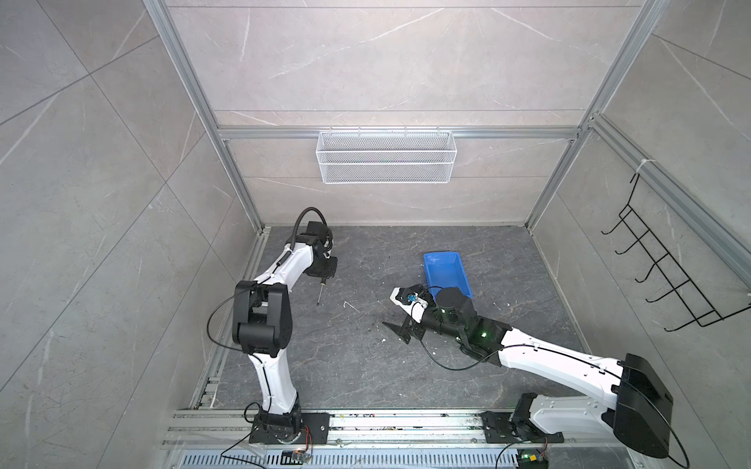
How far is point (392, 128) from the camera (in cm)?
92.0
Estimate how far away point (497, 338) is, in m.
0.56
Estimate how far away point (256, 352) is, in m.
0.55
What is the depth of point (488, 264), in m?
1.11
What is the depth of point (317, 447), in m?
0.73
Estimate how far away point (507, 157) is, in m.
1.03
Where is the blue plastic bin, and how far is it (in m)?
(446, 270), 1.076 m
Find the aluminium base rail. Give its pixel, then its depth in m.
(192, 428), 0.765 m
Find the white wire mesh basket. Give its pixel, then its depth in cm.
(405, 161), 90.1 cm
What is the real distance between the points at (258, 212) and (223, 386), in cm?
68.2
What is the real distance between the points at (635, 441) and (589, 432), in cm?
11.0
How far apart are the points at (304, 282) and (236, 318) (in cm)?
52.6
